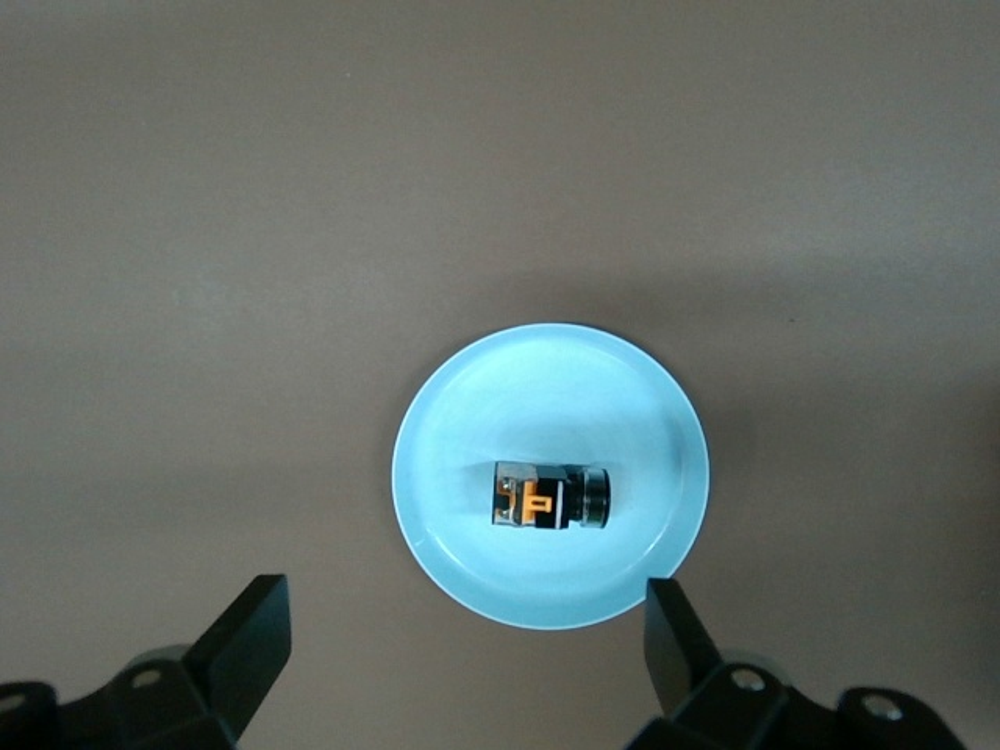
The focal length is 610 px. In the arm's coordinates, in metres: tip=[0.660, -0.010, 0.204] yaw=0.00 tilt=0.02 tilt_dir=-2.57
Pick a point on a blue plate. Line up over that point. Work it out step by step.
Blue plate: at (469, 408)
Spot straight below the gripper: (494, 450)
Error right in the image ≈ -0.014 m
Error up in the image ≈ 0.027 m
Image right, in the arm's axes = (cos(yaw), sin(yaw)) = (cos(0.00), sin(0.00)) = (1.000, 0.000)
Image up, in the arm's axes = (-sin(yaw), cos(yaw)) = (0.000, 1.000)
Move = error right × image right + error up × image up = -0.014 × (1.000, 0.000) + 0.027 × (0.000, 1.000) = (-0.014, 0.027) m
Goal = tip + move = (0.660, -0.010) + (-0.014, 0.027) = (0.646, 0.017) m
Length of the move = √((-0.014)² + 0.027²) = 0.030 m
Lined up before moving (within 0.02 m)? 0.030 ≥ 0.02, so no
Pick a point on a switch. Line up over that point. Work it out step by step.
Switch: at (547, 499)
Spot straight below the gripper: (494, 450)
Error right in the image ≈ 0.030 m
Error up in the image ≈ -0.020 m
Image right, in the arm's axes = (cos(yaw), sin(yaw)) = (cos(0.00), sin(0.00)) = (1.000, 0.000)
Image up, in the arm's axes = (-sin(yaw), cos(yaw)) = (0.000, 1.000)
Move = error right × image right + error up × image up = 0.030 × (1.000, 0.000) + (-0.020) × (0.000, 1.000) = (0.030, -0.020) m
Goal = tip + move = (0.660, -0.010) + (0.030, -0.020) = (0.690, -0.030) m
Length of the move = √(0.030² + (-0.020)²) = 0.036 m
Lined up before moving (within 0.02 m)? 0.036 ≥ 0.02, so no
